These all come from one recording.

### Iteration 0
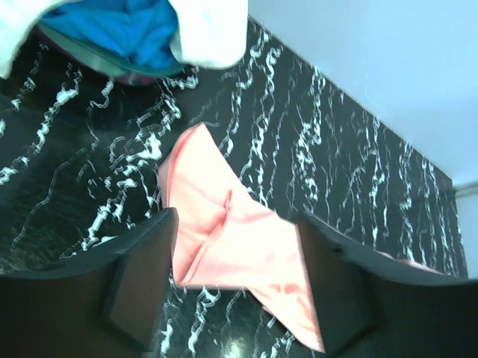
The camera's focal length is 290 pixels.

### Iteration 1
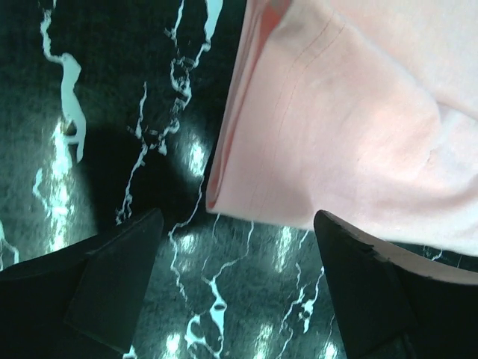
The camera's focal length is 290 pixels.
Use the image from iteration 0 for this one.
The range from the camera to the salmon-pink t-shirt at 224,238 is 38.9 centimeters.
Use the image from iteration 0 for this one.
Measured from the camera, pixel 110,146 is 37.6 centimeters away.
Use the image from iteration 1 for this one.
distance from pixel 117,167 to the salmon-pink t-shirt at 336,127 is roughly 12.1 centimeters
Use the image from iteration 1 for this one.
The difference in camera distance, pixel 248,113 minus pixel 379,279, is 6.9 centimeters.
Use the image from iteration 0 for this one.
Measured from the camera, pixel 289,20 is 62.2 centimeters away.
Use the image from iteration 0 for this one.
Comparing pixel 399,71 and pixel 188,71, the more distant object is pixel 399,71.
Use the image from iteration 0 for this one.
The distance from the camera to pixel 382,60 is 64.6 centimeters.
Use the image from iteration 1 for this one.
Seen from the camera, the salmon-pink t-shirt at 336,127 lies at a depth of 16.8 centimeters.
